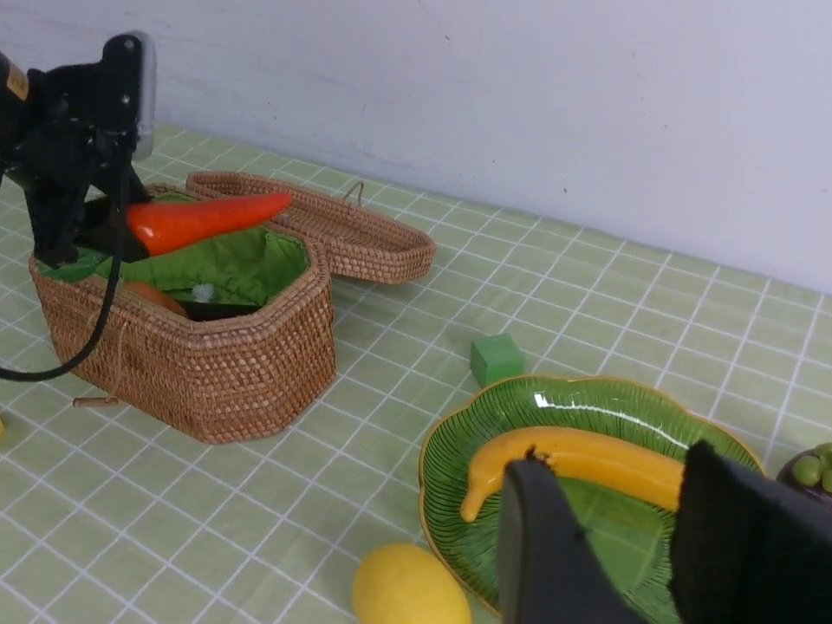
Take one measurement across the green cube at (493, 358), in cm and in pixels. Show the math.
True size ≈ 4.4 cm
Edges: (471, 366), (520, 349)
Size in the image = sqrt((520 - 471)^2 + (366 - 349)^2) = 52 px
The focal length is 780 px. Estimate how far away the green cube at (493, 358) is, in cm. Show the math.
Depth = focal length * true size / size in the image = 780 * 4.4 / 52 = 66.0 cm
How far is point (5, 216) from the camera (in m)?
0.999
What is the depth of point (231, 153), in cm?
107.2
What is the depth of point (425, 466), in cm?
59.8
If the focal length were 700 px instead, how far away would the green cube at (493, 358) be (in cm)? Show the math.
Depth = focal length * true size / size in the image = 700 * 4.4 / 52 = 59.2 cm
